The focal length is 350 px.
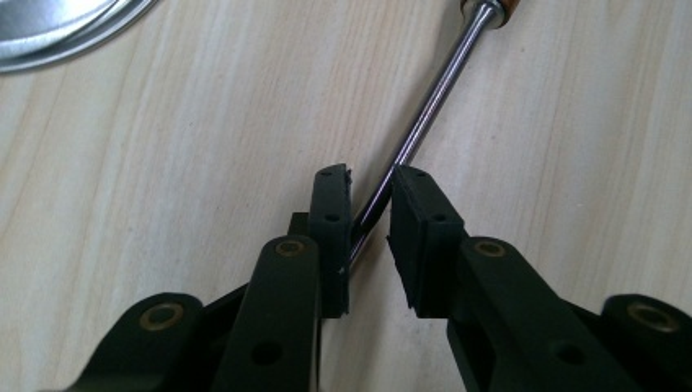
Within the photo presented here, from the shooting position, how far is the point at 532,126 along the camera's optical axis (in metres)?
0.128

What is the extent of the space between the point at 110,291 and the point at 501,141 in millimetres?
143

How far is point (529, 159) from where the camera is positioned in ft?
0.417

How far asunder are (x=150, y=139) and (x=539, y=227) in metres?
0.139

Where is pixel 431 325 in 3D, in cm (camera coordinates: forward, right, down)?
(12.1, 3.0, 4.5)

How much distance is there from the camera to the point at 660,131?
0.428 ft

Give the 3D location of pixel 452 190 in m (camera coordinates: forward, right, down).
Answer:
(0.125, 0.038, -0.002)

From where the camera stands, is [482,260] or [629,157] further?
[629,157]

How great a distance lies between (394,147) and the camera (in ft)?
0.407

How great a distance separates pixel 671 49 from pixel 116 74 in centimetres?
20.1

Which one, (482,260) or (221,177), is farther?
(221,177)

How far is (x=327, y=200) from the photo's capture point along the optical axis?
0.087m

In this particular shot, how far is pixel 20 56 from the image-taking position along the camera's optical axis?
116mm

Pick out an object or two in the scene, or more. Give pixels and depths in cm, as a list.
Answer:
- metal shaft (423,115): 12.1 cm

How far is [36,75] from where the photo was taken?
118 millimetres

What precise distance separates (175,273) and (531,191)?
126mm

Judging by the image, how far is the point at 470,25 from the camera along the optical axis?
0.120m
